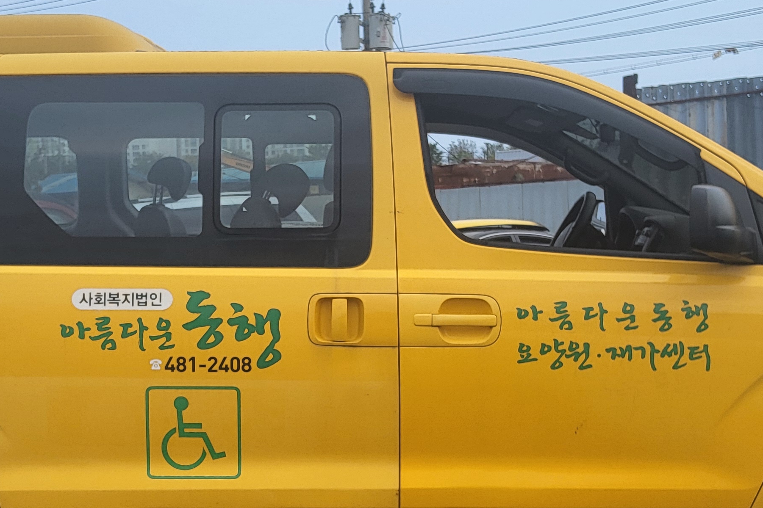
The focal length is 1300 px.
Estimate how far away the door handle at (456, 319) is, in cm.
371.0
